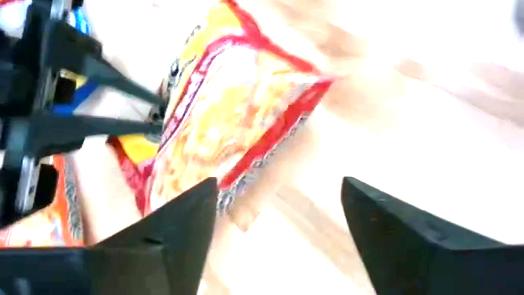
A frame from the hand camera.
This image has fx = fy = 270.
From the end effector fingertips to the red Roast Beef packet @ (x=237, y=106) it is 47 millimetres.
